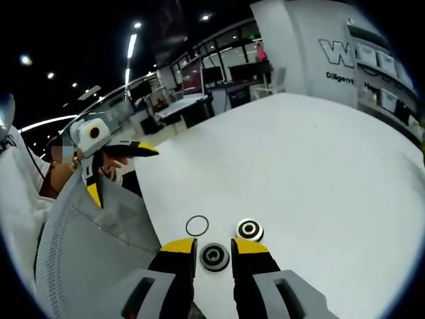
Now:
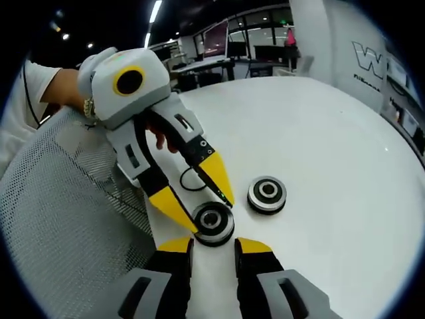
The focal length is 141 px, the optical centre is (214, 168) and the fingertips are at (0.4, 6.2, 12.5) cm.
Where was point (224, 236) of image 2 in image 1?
[223, 265]
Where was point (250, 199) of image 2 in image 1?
[237, 235]
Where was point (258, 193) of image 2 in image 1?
[242, 232]
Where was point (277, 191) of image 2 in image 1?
[255, 229]
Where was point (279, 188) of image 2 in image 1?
[256, 226]
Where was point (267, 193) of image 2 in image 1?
[248, 231]
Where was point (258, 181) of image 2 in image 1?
[241, 223]
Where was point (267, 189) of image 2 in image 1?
[248, 228]
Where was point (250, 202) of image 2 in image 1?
[237, 236]
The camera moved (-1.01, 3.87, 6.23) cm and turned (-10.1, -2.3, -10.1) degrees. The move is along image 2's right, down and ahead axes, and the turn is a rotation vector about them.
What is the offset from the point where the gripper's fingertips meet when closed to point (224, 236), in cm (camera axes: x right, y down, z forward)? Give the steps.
In image 1: (223, 265)
Lens distortion: too large to triangulate
Depth by eye ~ 11.3 cm
Right of the camera ~ 0.9 cm
Down from the camera ~ 5.9 cm
Offset = (right, down, depth) - fingertips = (0.9, 5.9, 11.3) - (0.4, 6.2, 12.5) = (0.5, -0.3, -1.2) cm
Would the fingertips close on that exact spot? yes
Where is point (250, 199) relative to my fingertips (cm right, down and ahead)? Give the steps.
In image 1: (237, 235)
Lens distortion: small
Without the rotation = (237, 235) rotated by (10.1, 2.3, 10.1) degrees = (232, 210)
Shift in x = 232 - 250 = -18 px
Pixels from centre = 232 - 214 = 18 px
Depth = (focal length * move right - pixels from centre * move ahead) / shift = (141 * (-1.01) - 18 * 6.23) / (-18) = (-142.41 - 112.14) / (-18) = -254.55 / (-18) = 14.1 cm
Right of the camera ~ 3.8 cm
Down from the camera ~ 3.1 cm
Offset = (right, down, depth) - fingertips = (3.8, 3.1, 14.1) - (0.4, 6.2, 12.5) = (3.4, -3.1, 1.6) cm
Would the fingertips close on that exact spot? no
